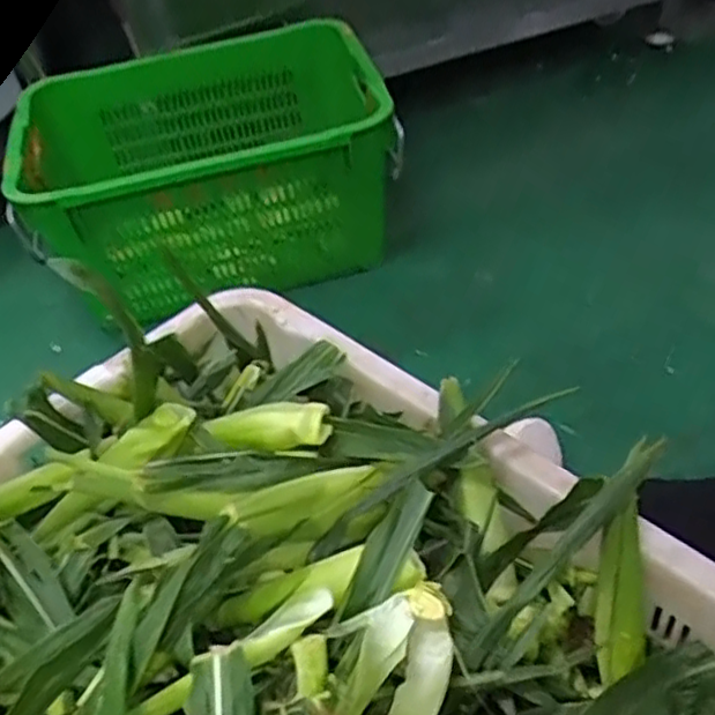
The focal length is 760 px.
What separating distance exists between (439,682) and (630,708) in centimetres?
14.9

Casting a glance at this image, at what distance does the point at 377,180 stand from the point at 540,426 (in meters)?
0.517

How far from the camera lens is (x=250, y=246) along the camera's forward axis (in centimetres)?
130.4

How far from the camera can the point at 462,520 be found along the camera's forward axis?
0.565 m

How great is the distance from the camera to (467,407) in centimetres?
61.6

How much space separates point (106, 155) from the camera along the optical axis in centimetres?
152.4

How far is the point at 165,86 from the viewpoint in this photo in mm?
1455

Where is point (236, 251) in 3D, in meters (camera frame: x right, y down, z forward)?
(-0.205, -0.180, 1.294)

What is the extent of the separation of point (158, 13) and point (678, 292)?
1.016 m

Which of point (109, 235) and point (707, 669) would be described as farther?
point (109, 235)

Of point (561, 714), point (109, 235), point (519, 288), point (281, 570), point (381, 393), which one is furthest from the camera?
point (519, 288)

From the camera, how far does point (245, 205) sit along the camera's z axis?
4.094 ft

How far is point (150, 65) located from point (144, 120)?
11.2cm

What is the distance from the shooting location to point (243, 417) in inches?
25.80

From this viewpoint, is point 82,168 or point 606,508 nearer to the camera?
point 606,508

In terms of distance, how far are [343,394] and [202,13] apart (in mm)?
966

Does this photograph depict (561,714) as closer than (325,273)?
Yes

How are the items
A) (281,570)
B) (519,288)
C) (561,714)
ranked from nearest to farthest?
1. (561,714)
2. (281,570)
3. (519,288)

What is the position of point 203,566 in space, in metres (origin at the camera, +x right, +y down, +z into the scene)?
(-0.112, 0.153, 0.556)

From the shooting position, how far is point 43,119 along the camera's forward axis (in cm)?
143.3

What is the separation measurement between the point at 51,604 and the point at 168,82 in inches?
43.65

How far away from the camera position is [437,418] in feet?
2.098

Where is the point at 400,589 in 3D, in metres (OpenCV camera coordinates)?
(0.029, 0.159, 0.519)
